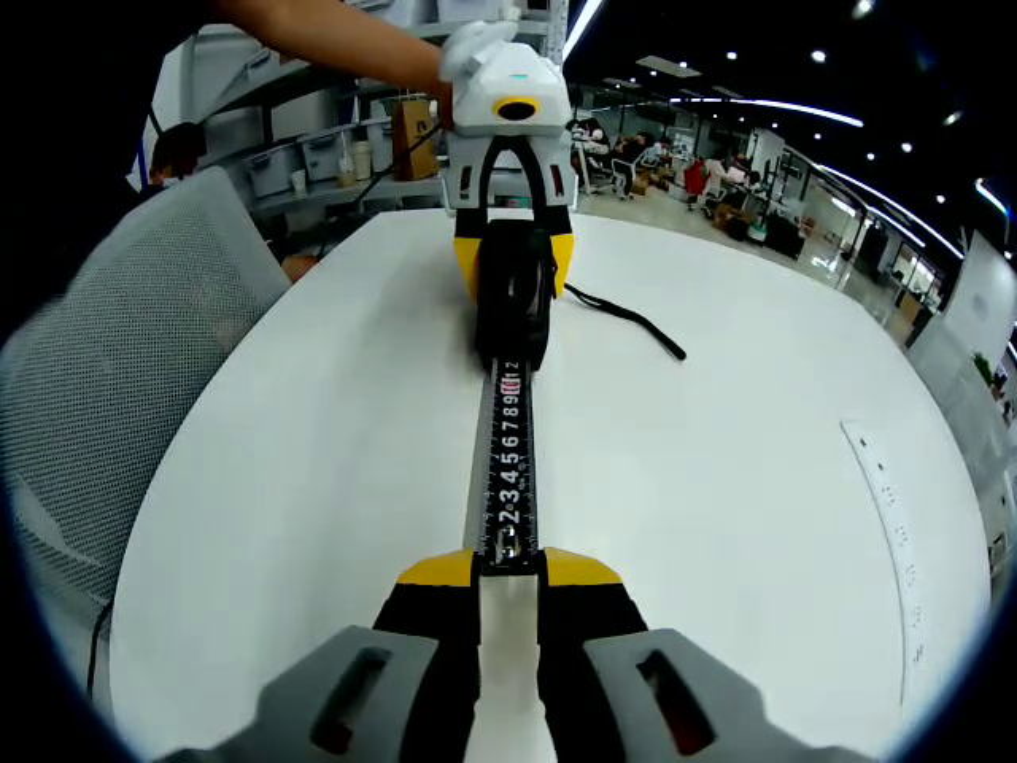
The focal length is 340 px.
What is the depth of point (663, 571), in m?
0.137
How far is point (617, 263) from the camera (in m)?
0.375
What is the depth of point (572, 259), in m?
0.369
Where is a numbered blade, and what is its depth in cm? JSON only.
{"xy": [510, 547], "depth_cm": 12.2}
